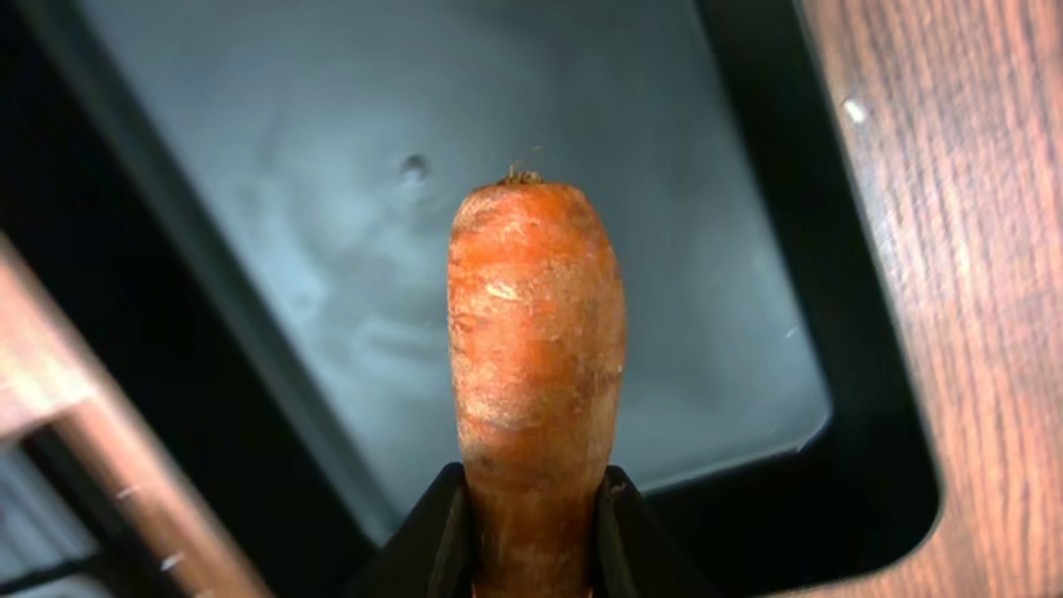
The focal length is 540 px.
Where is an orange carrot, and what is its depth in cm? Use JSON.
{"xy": [533, 273], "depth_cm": 7.4}
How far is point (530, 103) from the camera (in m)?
0.142
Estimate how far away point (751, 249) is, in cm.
14.6
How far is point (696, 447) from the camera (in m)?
0.169
